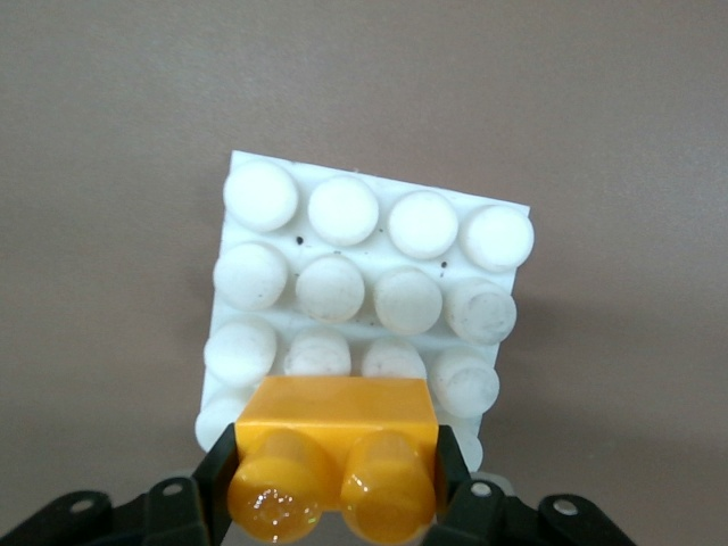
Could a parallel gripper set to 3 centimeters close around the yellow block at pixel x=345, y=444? No.
